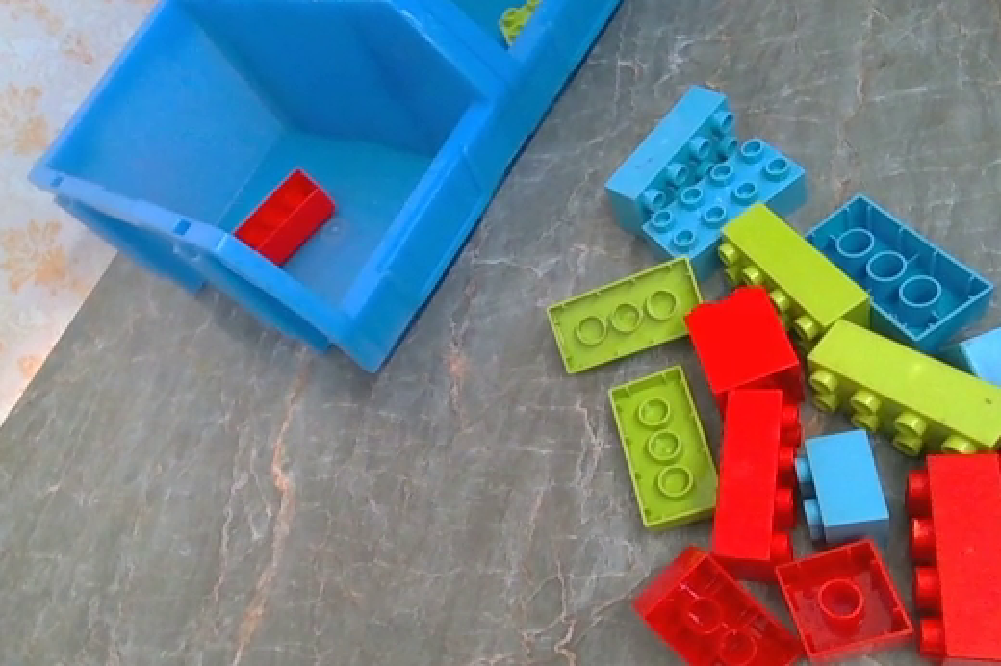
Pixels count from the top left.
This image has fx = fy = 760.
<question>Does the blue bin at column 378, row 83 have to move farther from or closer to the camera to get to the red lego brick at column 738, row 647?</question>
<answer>closer</answer>
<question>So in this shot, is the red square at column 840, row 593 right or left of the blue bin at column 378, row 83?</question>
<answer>right</answer>
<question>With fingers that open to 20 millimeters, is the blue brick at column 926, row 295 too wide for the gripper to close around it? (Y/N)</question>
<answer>Y</answer>
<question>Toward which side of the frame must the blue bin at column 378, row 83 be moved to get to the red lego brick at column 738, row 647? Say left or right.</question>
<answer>right</answer>
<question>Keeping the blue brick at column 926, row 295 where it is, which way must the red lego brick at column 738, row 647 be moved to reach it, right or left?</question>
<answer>right</answer>
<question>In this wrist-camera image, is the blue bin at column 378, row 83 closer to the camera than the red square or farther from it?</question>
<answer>farther</answer>
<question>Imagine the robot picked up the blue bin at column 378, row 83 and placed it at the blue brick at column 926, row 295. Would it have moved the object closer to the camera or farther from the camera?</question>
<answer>closer</answer>
